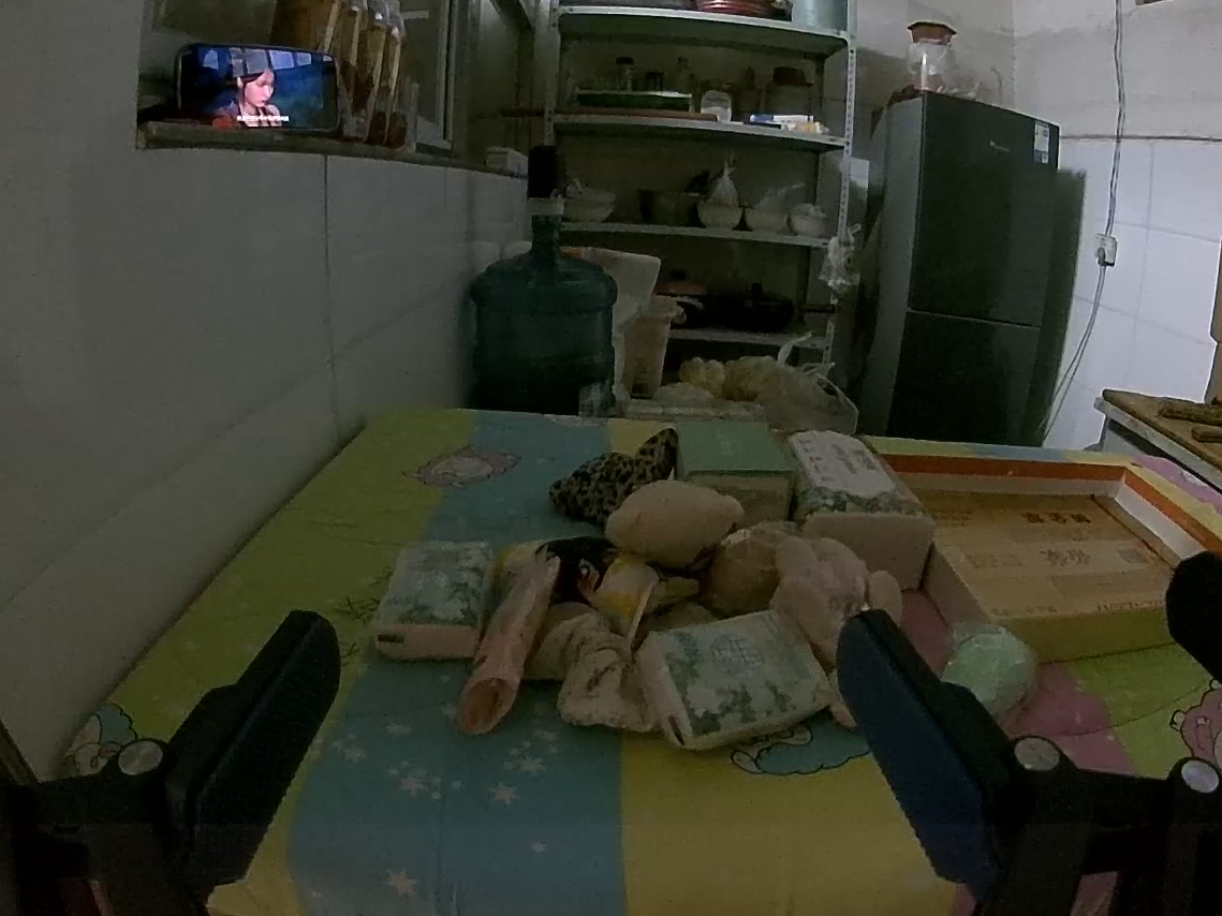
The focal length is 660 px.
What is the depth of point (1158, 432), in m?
0.960
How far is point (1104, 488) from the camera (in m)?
0.486
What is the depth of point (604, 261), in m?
1.485
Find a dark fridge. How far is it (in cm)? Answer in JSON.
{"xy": [963, 178], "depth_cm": 174.1}
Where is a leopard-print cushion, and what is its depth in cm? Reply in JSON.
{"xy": [600, 484], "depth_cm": 45.8}
